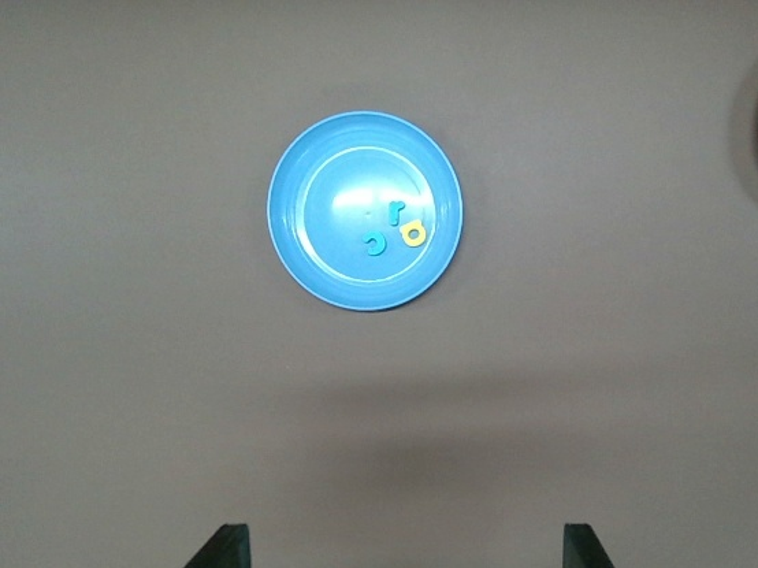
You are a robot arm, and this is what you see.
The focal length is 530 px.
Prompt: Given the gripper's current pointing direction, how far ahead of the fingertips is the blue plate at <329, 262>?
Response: Something like 15.8 in.

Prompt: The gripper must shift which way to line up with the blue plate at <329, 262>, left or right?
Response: left

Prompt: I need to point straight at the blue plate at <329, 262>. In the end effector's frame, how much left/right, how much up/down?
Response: It's 4.3 in to the left and 4.1 in up.

